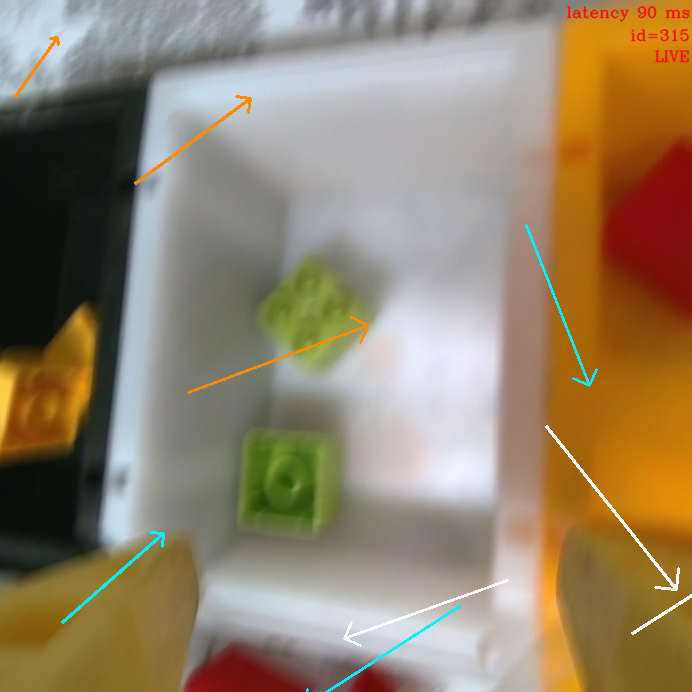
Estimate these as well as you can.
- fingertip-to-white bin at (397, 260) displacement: 0.010 meters to the right, then 0.008 meters up, then 0.146 meters forward
